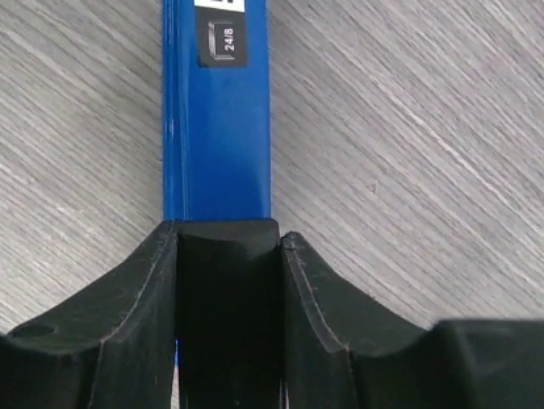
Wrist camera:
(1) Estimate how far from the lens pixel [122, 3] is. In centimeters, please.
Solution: It's roughly 16.2 cm from the lens.
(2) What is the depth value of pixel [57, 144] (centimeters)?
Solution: Maybe 16.8 cm.
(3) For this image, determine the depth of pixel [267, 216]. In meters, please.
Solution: Maybe 0.138 m.
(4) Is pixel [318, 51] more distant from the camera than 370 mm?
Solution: No.
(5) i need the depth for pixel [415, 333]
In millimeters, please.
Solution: 79 mm, roughly.
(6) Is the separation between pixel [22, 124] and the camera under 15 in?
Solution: Yes.
